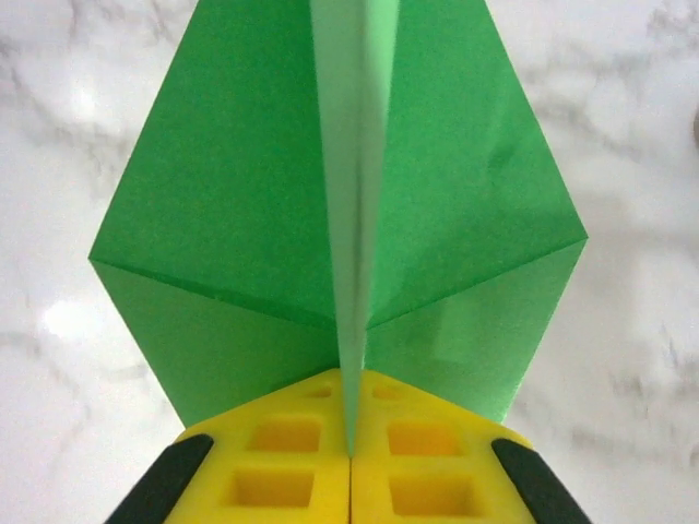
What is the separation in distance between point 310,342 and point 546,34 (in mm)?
184

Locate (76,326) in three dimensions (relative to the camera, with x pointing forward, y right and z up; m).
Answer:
(0.157, -0.100, -0.025)

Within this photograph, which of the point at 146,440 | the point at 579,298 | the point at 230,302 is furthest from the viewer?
the point at 579,298

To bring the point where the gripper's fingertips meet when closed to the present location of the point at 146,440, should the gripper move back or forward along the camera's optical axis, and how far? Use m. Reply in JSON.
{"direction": "forward", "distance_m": 0.062}

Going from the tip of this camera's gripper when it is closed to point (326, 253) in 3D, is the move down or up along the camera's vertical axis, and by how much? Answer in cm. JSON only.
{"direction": "up", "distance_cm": 3.1}

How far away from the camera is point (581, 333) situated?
182mm

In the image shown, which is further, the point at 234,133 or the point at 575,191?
the point at 575,191

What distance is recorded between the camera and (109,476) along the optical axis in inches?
6.11

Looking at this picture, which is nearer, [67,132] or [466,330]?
[466,330]

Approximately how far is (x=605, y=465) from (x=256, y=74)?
0.203 meters

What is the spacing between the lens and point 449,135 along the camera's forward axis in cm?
8.0

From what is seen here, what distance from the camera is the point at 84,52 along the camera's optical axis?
0.162 metres

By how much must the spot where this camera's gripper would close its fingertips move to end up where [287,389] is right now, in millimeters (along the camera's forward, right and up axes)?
(-16, -12, 6)

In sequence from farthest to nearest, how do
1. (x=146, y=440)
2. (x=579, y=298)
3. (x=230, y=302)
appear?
(x=579, y=298), (x=146, y=440), (x=230, y=302)

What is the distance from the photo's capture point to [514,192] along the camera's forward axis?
8.3 cm

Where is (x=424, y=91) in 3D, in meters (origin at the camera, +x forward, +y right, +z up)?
(0.080, 0.014, 0.032)

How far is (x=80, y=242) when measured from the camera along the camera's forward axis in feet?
0.519

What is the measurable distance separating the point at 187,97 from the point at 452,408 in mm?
73

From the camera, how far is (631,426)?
0.182m

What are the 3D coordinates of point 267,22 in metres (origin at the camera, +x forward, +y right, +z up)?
(0.079, -0.015, 0.044)

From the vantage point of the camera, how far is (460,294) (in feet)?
0.257

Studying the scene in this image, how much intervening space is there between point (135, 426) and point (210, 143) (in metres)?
0.127

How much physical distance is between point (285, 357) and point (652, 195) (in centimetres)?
18.9

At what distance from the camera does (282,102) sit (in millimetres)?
77

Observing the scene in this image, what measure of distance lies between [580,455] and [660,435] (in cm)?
3.8

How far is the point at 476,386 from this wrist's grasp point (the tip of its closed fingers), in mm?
28
